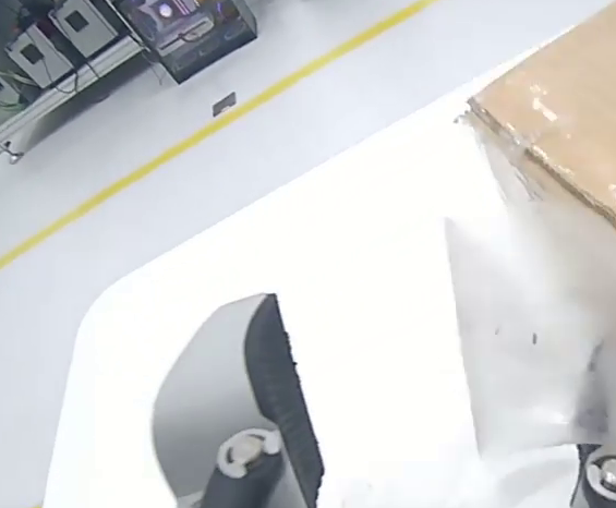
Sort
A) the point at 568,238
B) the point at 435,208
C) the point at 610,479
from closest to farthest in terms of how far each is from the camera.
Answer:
the point at 610,479 < the point at 568,238 < the point at 435,208

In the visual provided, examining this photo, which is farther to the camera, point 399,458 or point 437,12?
point 437,12

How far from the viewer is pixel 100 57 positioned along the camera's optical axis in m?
3.106

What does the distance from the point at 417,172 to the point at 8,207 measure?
9.779 ft

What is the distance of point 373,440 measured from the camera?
0.298 metres

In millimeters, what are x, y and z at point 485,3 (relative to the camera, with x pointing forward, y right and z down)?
(1865, 613, -878)

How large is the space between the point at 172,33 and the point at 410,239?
2609mm

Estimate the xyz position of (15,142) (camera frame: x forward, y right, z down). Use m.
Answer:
(3.640, -1.707, -0.641)

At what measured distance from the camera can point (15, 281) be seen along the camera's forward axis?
2371 mm

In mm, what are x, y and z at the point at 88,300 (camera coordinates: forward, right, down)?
(1950, -728, 164)

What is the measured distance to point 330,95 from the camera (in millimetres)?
1984

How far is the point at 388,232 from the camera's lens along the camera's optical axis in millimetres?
409

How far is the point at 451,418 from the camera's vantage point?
0.913ft

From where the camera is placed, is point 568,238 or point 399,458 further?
point 399,458

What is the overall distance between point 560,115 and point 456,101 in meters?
0.340

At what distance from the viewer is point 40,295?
2.165 m

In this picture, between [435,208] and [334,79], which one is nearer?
[435,208]

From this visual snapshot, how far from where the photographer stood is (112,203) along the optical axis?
2.337 m

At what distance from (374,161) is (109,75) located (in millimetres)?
3389

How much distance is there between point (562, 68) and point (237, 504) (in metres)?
0.149

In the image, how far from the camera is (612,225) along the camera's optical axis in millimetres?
113

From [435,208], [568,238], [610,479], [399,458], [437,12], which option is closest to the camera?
[610,479]

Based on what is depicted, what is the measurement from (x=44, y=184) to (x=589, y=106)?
3.080m
